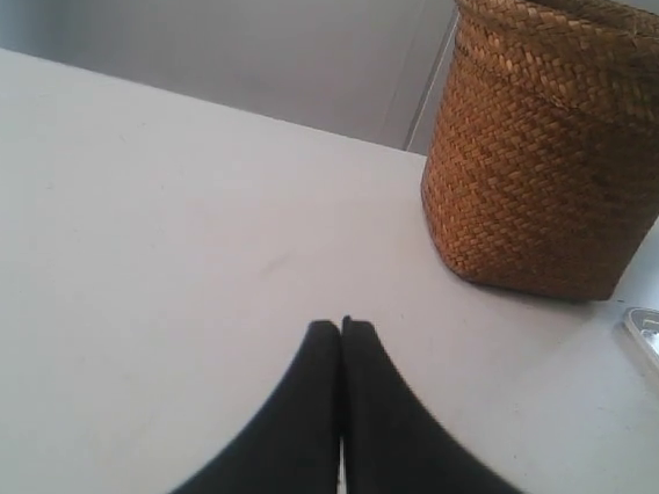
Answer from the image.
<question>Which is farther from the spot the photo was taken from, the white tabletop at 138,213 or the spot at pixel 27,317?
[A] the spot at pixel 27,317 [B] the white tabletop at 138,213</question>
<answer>B</answer>
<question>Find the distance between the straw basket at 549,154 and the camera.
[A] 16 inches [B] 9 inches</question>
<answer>A</answer>
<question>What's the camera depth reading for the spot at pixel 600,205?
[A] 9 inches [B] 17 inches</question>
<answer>B</answer>
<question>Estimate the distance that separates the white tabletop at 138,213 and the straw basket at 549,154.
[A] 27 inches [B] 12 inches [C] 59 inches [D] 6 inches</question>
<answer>B</answer>
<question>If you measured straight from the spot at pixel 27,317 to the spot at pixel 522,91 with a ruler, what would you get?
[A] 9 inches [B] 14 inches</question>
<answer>B</answer>
